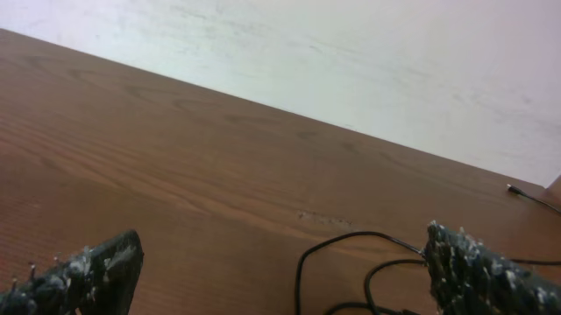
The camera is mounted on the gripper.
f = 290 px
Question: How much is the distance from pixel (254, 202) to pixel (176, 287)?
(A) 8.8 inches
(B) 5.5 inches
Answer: B

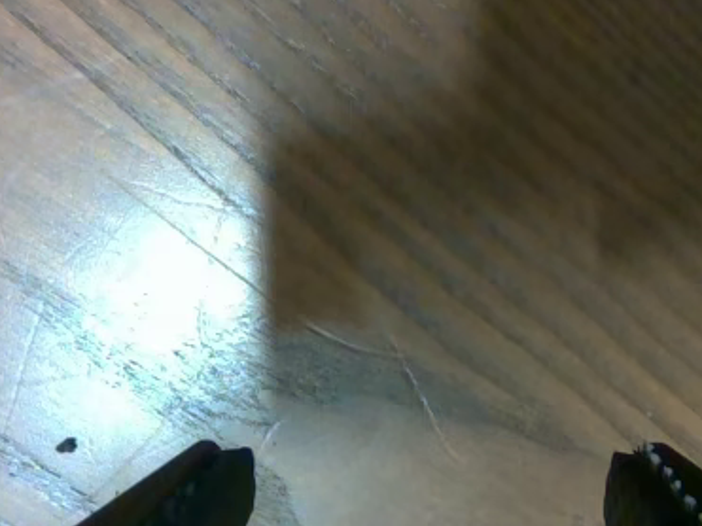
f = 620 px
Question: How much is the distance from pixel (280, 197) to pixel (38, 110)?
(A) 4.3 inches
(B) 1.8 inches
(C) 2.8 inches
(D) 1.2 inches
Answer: B

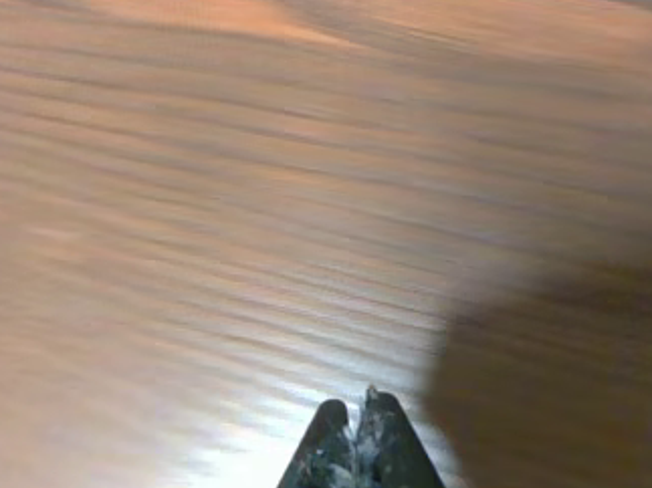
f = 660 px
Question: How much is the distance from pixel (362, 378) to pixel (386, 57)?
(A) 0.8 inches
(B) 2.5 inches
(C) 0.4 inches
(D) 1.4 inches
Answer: B

